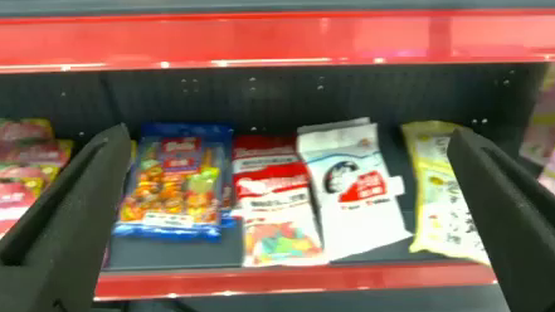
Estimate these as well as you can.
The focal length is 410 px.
Compute the depth of point column 496, row 94 in camera coordinates.
[A] 164.7 cm
[B] 79.2 cm
B
From where this photo was taken, how far away is point column 261, row 141?
[A] 263.3 cm
[B] 143.8 cm
[C] 42.9 cm
[D] 78.5 cm
D
need distance point column 280, row 57 to point column 493, row 94
[A] 13.5 cm
[B] 134.4 cm
[C] 29.0 cm
[D] 62.5 cm
D
is point column 282, row 112 nearer to camera compared to point column 420, row 261
[A] Yes
[B] No
B
How far off is point column 280, row 57 from whoever took this picture?
[A] 31.7 cm
[B] 65.5 cm
A
